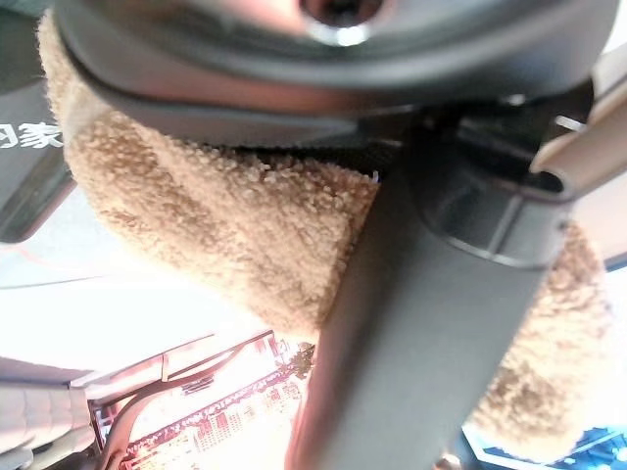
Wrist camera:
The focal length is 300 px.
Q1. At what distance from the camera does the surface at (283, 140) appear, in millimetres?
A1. 64 mm, roughly.

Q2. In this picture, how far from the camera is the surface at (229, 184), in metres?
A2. Approximately 0.072 m.

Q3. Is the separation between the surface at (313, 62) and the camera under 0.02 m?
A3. no

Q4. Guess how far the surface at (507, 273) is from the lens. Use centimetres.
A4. The camera is 5.1 cm from the surface at (507, 273).

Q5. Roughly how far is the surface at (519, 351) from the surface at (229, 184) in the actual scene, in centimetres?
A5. About 8.0 cm, straight-line.

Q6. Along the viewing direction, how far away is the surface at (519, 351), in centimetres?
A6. Close to 7.2 cm.

